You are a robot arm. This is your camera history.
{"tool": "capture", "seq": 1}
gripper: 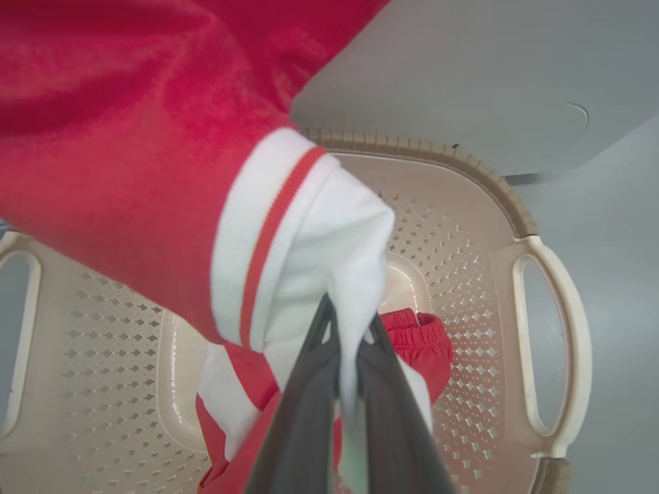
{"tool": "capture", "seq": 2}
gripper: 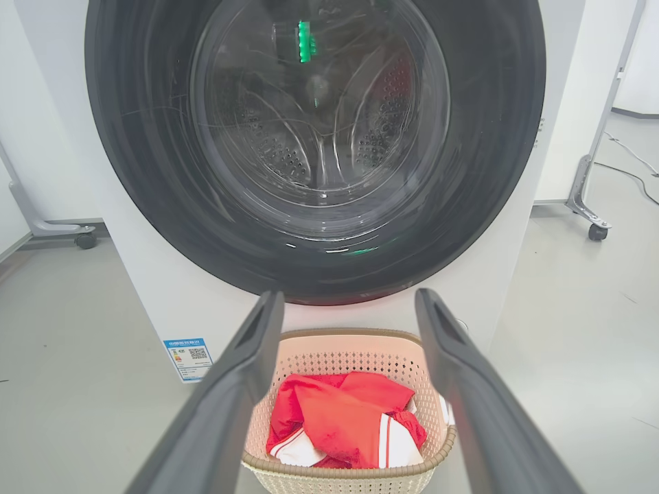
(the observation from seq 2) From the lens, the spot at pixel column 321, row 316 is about 53 cm away.
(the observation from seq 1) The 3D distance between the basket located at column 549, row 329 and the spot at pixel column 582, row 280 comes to 7 cm.
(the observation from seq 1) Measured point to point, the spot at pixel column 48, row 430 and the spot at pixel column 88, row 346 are 5 cm apart.
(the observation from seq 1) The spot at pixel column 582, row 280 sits 33 cm from the camera.
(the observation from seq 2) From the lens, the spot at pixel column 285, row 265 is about 44 cm away.
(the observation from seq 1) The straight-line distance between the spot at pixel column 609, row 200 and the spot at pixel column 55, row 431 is 52 cm.
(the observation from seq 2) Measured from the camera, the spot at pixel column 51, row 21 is 33 cm away.
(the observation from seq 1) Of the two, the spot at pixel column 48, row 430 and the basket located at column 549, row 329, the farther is the basket located at column 549, row 329.
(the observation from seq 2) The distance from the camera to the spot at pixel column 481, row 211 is 40 cm.
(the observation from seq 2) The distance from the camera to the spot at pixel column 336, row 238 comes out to 43 cm.
